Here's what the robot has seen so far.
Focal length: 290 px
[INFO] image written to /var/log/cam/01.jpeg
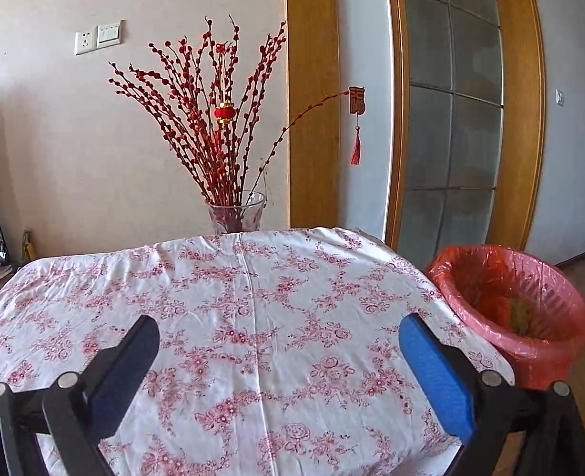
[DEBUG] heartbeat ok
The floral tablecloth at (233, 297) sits 13.9 inches from the camera.
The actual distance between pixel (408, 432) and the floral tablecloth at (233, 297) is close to 10.0 inches.
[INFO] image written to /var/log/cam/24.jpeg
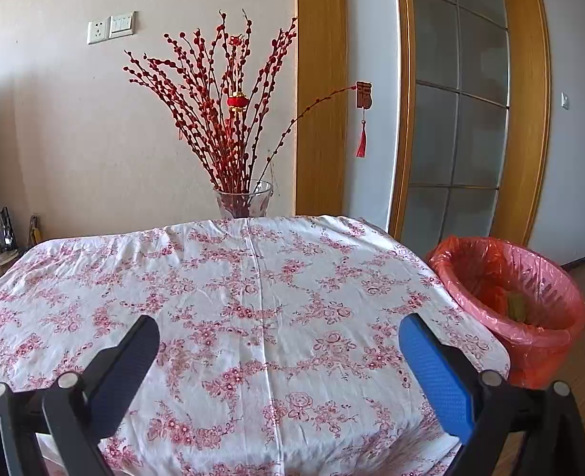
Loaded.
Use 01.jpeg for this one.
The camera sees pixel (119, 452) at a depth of 5.8 inches.
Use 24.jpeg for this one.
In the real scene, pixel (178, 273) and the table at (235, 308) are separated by 4.4 inches, point to point.
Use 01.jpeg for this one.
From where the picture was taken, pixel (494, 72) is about 46.1 inches away.
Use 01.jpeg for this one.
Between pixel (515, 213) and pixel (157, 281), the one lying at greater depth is pixel (515, 213).
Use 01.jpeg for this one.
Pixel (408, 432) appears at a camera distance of 7.1 inches.
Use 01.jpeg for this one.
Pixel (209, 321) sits 12.2 inches from the camera.
